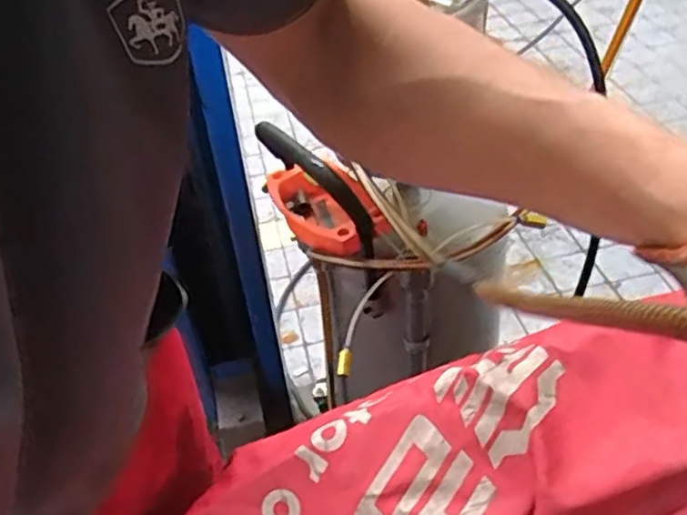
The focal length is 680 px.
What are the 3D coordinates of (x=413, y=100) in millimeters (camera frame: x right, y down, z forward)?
(35, -78, 340)

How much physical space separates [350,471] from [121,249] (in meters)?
0.340

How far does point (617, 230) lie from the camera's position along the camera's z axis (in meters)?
0.302

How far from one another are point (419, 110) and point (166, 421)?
457mm

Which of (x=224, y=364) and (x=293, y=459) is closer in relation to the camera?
(x=293, y=459)

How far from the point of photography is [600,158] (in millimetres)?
290

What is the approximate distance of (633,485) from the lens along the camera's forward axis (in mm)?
563

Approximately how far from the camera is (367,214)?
1.047m

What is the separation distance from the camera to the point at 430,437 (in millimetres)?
603

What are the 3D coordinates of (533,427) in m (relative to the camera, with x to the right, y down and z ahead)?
(0.159, 0.142, 0.576)

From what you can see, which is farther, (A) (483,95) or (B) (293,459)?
(B) (293,459)

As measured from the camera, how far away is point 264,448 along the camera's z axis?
639 mm

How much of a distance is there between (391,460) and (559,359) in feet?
0.566

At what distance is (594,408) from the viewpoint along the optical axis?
0.596 metres

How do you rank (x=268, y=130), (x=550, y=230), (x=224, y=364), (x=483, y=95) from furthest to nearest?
(x=550, y=230)
(x=224, y=364)
(x=268, y=130)
(x=483, y=95)

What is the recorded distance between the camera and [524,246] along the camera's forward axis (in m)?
2.124

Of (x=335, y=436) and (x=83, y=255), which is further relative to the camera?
(x=335, y=436)

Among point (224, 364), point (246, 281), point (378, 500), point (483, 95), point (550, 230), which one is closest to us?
point (483, 95)

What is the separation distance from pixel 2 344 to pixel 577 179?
25.0cm

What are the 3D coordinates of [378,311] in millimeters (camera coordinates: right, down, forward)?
(62, 95, 1204)

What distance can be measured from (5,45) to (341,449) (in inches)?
17.76

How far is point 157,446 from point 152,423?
0.032 m

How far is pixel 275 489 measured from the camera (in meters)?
0.622
